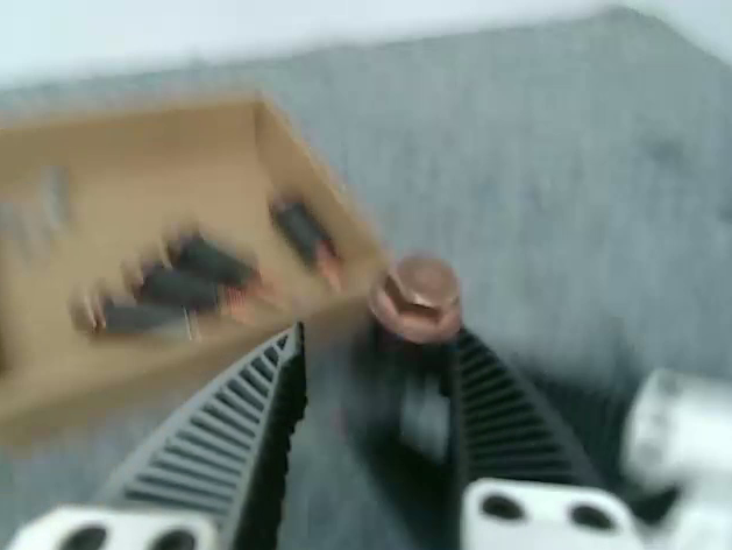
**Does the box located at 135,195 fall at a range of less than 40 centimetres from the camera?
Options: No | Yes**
Yes

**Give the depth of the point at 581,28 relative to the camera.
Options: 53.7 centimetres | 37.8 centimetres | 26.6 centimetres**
53.7 centimetres

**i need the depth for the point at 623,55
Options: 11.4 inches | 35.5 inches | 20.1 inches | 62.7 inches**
20.1 inches

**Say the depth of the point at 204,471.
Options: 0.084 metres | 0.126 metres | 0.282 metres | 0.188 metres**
0.084 metres

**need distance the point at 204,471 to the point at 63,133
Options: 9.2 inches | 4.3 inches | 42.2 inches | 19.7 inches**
9.2 inches

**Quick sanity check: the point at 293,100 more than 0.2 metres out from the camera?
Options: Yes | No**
Yes

